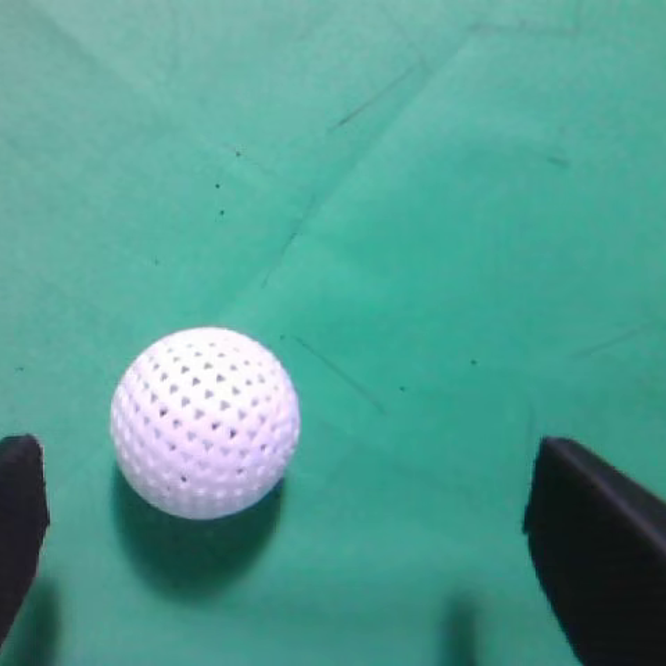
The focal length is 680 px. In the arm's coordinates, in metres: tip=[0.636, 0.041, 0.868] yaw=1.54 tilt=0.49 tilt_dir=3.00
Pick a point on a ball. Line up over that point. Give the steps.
Ball: pixel (204, 421)
Where the gripper would land: (288, 480)
Offset right in the image ~ -0.016 m
Offset up in the image ~ 0.012 m
Image right, in the arm's axes = (cos(yaw), sin(yaw)) = (cos(1.54), sin(1.54)) = (0.031, 1.000)
Image up, in the arm's axes = (-sin(yaw), cos(yaw)) = (-1.000, 0.031)
Move = offset right * image right + offset up * image up = -0.016 * (0.031, 1.000) + 0.012 * (-1.000, 0.031) = (-0.012, -0.016) m
Target = tip + move = (0.636, 0.041) + (-0.012, -0.016) = (0.624, 0.025) m
Distance to move = sqrt((-0.012)**2 + (-0.016)**2) = 0.02000 m
Already lined up (within 0.02 m)? 0.02000 >= 0.02, so no
